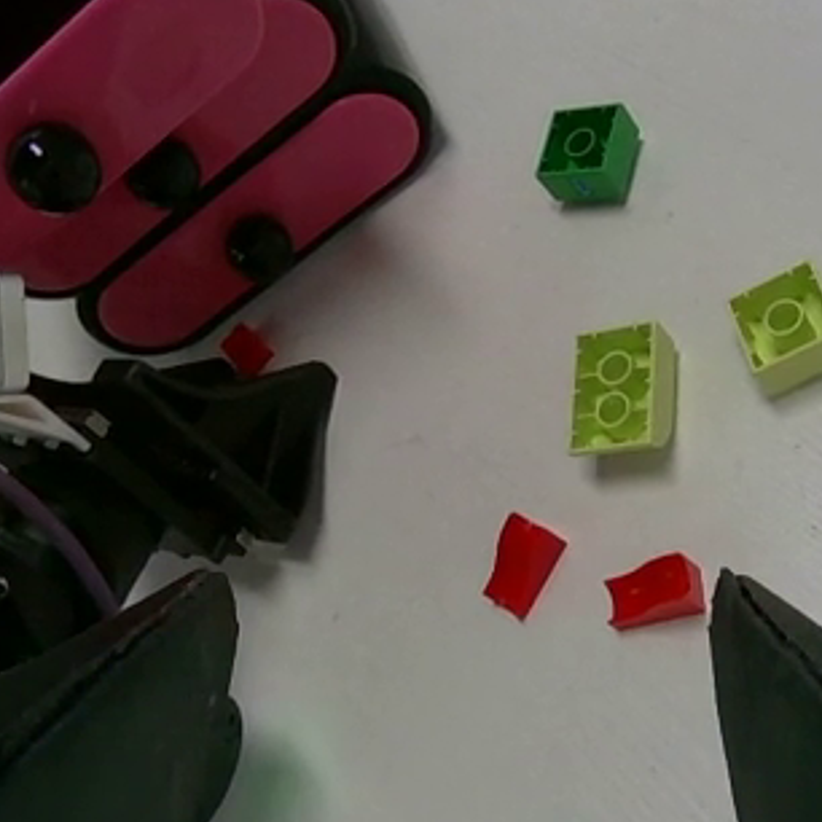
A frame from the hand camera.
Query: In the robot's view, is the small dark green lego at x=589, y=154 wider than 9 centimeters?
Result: no
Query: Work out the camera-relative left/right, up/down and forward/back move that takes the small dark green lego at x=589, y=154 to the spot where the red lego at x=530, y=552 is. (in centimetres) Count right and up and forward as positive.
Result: -2.4, -15.5, -4.2
